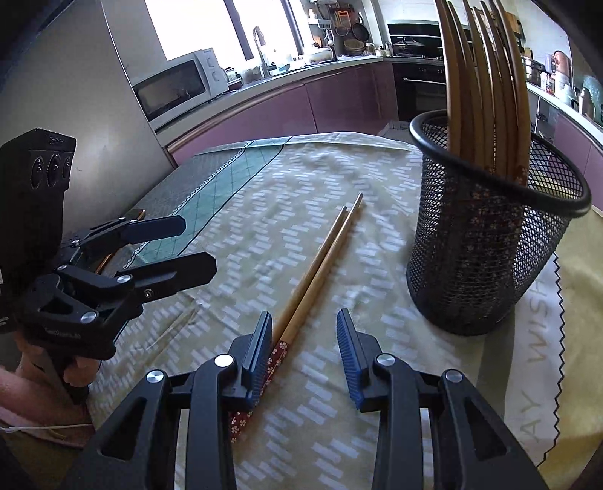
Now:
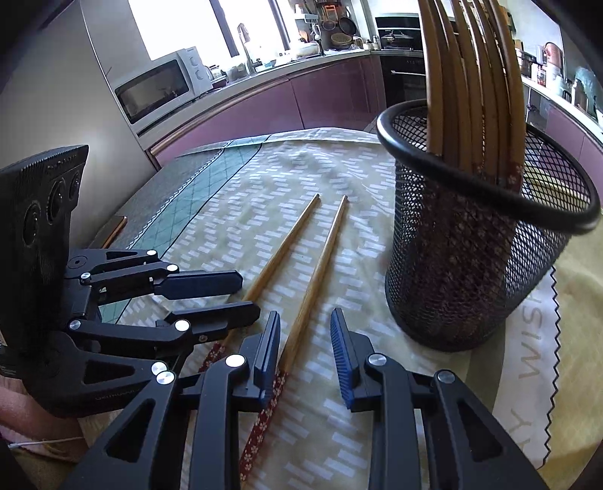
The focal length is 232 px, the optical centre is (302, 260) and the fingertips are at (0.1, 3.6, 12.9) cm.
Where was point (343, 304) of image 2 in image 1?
[368, 292]
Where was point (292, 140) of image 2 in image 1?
[313, 142]
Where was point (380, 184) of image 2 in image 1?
[399, 186]
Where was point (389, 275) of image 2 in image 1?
[411, 266]
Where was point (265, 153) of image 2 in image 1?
[287, 154]
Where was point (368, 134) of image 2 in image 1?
[385, 140]
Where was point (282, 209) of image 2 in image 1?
[307, 206]
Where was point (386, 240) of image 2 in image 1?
[406, 235]
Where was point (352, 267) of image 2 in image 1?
[376, 259]
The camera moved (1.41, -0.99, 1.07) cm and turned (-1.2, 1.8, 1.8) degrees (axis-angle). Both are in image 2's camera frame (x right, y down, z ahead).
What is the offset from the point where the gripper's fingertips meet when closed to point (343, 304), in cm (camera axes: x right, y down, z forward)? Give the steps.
In image 1: (368, 292)
Lens distortion: small
Without the rotation = (368, 292) rotated by (1.2, -1.8, -1.8) degrees = (361, 285)
Shift in y = 285 - 304 = -19 px
Pixels from centre = 285 - 260 = 25 px
Depth = (focal length * move down - pixels from centre * move ahead) / shift = (232 * (-0.99) - 25 * 1.07) / (-19) = (-229.68 - 26.75) / (-19) = -256.43 / (-19) = 13.5 cm
Right of the camera = (x - centre x) * depth / focal length = (343 - 302) * 13.5 / 232 = 2.4 cm
Down from the camera = (y - centre y) * depth / focal length = (304 - 260) * 13.5 / 232 = 2.6 cm
Offset = (right, down, depth) - fingertips = (2.4, 2.6, 13.5) - (0.1, 3.6, 12.9) = (2.3, -1.0, 0.6) cm
Between the fingers? maybe
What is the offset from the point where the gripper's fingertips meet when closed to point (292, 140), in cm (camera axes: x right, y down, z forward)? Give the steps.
In image 1: (313, 142)
Lens distortion: too large to triangulate
Estimated depth: about 27.9 cm
Right of the camera: about -1.4 cm
Down from the camera: about -16.1 cm
Offset = (right, down, depth) - fingertips = (-1.4, -16.1, 27.9) - (0.1, 3.6, 12.9) = (-1.5, -19.7, 15.0) cm
Between the fingers? no
